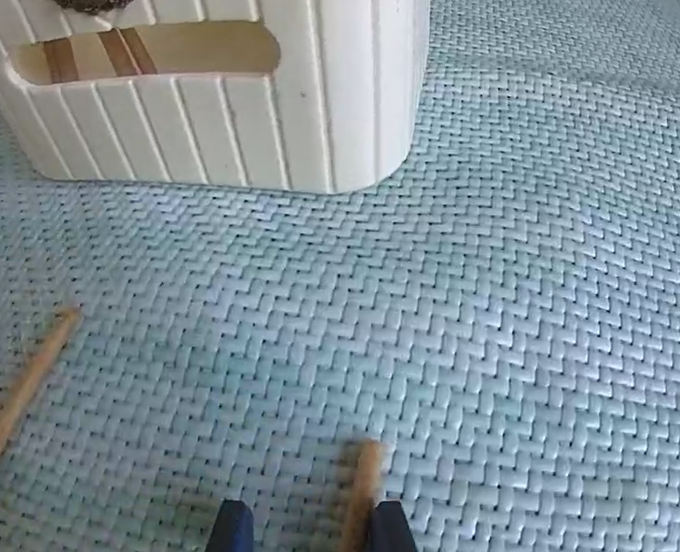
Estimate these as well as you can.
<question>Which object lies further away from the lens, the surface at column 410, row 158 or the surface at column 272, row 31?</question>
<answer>the surface at column 410, row 158</answer>
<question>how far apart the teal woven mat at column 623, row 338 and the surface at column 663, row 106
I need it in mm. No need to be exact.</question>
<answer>144 mm</answer>
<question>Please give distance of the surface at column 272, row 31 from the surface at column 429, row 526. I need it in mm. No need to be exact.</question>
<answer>132 mm</answer>
